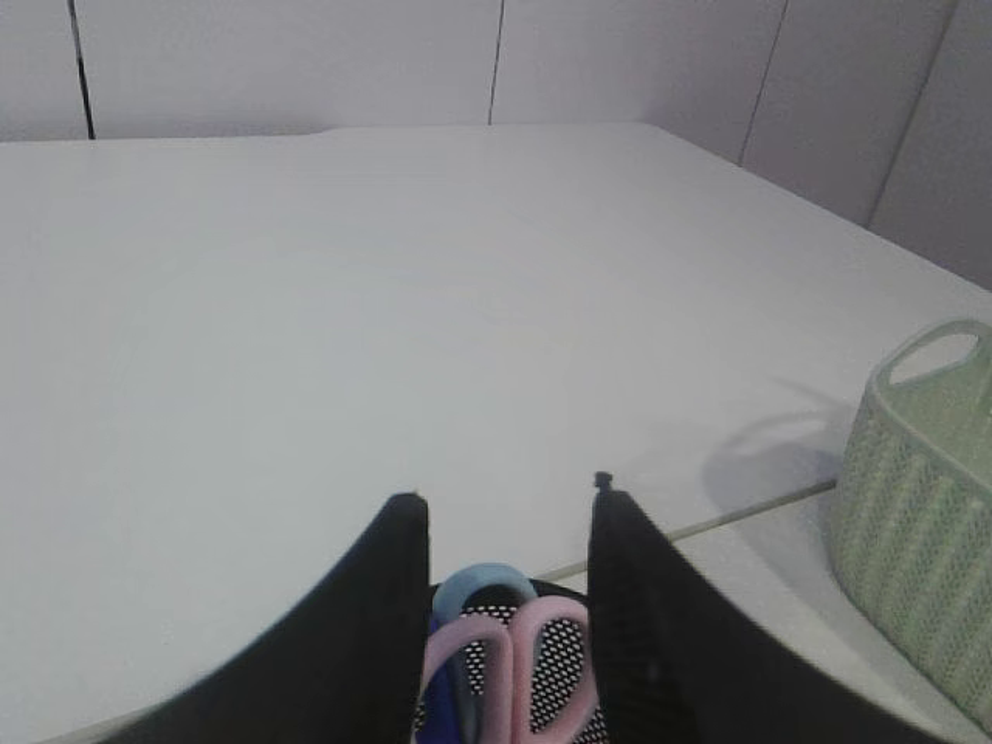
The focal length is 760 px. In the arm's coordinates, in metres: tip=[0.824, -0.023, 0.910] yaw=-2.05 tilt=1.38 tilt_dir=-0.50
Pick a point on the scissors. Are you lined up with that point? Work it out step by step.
Scissors: at (512, 647)
Spot straight below the gripper: (471, 722)
Gap right in the picture ≈ 0.008 m
Gap up in the picture ≈ 0.013 m
Picture right, in the arm's axes = (cos(yaw), sin(yaw)) = (cos(-2.05), sin(-2.05)) = (-0.461, -0.887)
Picture up, in the arm's axes = (-sin(yaw), cos(yaw)) = (0.887, -0.461)
Move = gap right * picture right + gap up * picture up = 0.008 * (-0.461, -0.887) + 0.013 * (0.887, -0.461) = (0.008, -0.013) m
New position = tip + move = (0.824, -0.023) + (0.008, -0.013) = (0.832, -0.036) m
Distance to move = sqrt(0.008^2 + (-0.013)^2) = 0.015 m
Lined up (within 0.02 m)? 0.015 < 0.02, so yes
